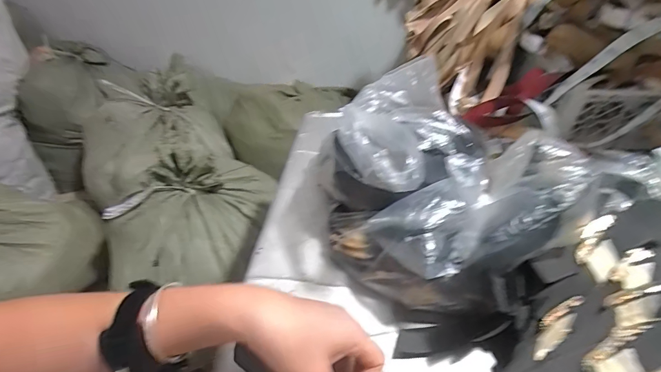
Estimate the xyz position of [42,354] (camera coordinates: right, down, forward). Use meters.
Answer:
(-0.217, 0.127, 0.272)

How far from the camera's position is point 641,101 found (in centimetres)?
56.9

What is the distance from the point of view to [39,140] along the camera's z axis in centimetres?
135.1

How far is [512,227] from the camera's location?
1.053 feet

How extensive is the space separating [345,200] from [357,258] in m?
0.070

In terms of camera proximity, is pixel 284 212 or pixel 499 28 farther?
pixel 499 28

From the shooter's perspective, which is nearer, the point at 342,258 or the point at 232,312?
the point at 232,312

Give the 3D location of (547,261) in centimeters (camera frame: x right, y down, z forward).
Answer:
(21.3, 7.4, 35.6)

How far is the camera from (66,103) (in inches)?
54.93

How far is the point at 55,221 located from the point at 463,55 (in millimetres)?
1135

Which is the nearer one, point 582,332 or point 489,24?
point 582,332

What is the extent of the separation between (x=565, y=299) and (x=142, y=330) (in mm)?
377

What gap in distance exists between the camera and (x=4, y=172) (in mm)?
1158

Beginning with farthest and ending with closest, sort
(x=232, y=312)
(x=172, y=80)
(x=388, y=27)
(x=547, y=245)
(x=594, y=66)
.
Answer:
(x=388, y=27)
(x=172, y=80)
(x=594, y=66)
(x=547, y=245)
(x=232, y=312)

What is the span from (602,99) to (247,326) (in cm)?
62.0

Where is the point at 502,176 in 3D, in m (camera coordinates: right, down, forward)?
(0.190, -0.010, 0.400)

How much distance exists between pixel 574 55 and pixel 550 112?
0.120 meters

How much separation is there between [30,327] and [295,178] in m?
0.348

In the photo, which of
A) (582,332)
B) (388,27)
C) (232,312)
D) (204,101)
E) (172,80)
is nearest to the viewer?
(232,312)

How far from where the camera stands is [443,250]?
350 millimetres

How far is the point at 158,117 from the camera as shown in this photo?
1202 mm

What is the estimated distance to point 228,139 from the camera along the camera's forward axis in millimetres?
1289

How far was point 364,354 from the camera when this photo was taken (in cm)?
29.7
